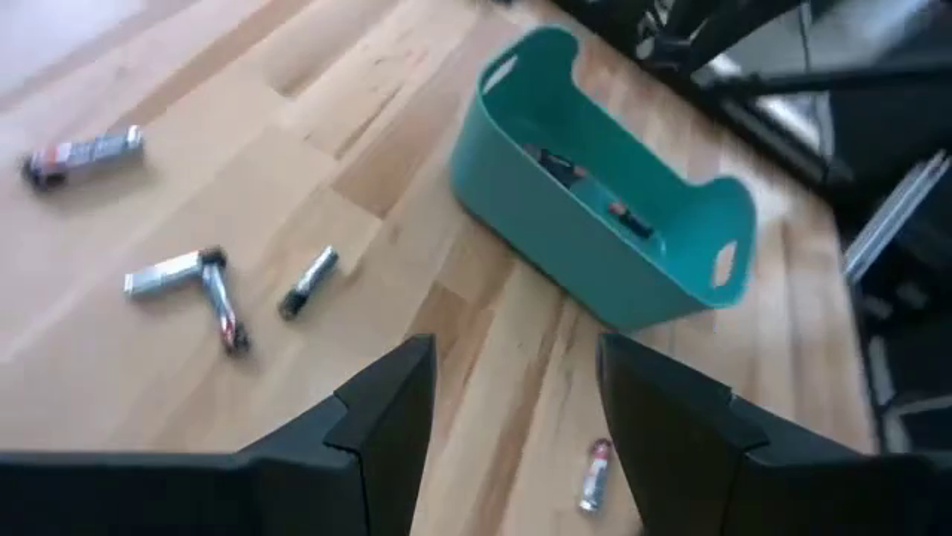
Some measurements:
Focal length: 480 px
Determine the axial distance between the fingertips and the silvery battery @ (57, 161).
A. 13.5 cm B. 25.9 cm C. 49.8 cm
A. 13.5 cm

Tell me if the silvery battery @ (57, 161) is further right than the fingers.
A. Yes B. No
B. No

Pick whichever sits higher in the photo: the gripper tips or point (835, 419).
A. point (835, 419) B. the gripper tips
B. the gripper tips

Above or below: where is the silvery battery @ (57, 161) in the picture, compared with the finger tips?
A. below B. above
B. above

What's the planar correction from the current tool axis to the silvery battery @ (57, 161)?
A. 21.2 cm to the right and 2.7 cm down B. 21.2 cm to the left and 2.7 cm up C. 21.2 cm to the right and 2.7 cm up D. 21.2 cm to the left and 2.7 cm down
B. 21.2 cm to the left and 2.7 cm up

